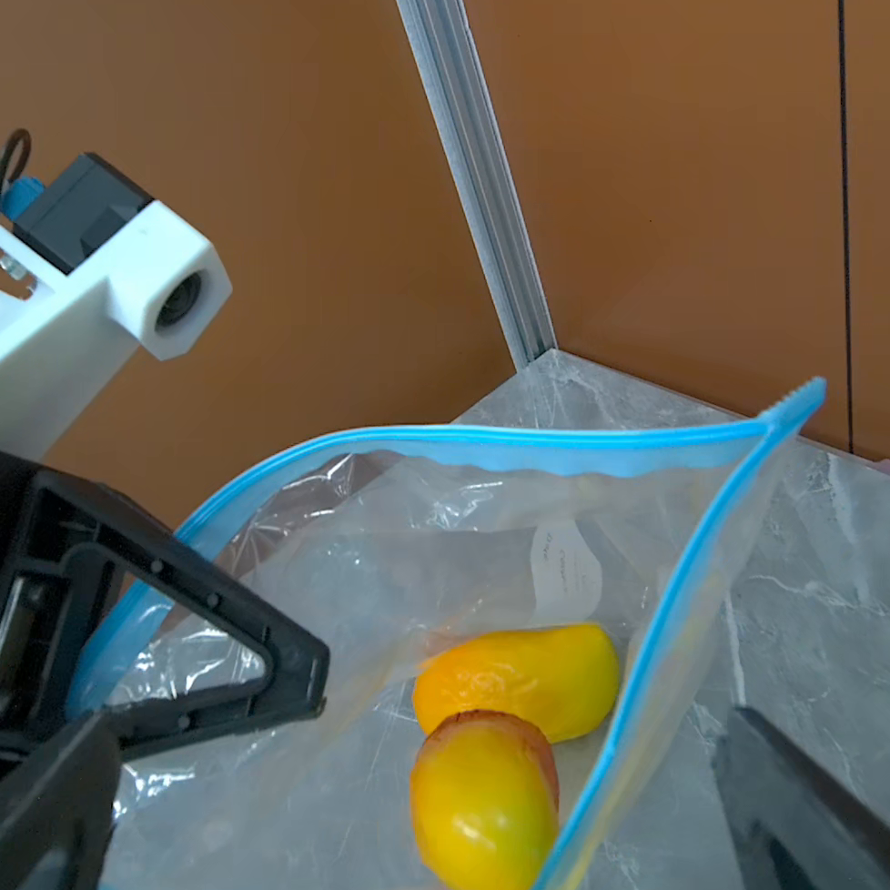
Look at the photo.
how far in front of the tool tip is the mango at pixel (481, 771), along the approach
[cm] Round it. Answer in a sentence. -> The mango at pixel (481, 771) lies ahead of the gripper tips, along the gripper axis, by 9 centimetres.
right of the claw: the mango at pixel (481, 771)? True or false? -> true
